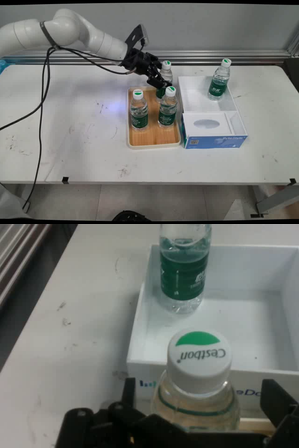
Looking at this photo, what's the depth of the spot at pixel [63, 347]? Report lengths in inches. Just the number.
15.3
I'd like the distance from the camera to the box bottle near [184, 269]. Report lengths in inches. Just the number.
13.4
I want to know how far the spot at pixel [49, 240] is from the camera. Report lengths in inches. Just the number.
35.0
need distance the box bottle near [184, 269] to the spot at pixel [63, 347]
Report lengths in inches. Just the number.
7.6
Please report the distance between the lens and the spot at pixel [257, 374]. Report lengths in inches. Just the number.
10.3
Distance, the spot at pixel [49, 240] to the spot at pixel [257, 374]? Report lengths in inches. Just the number.
32.3
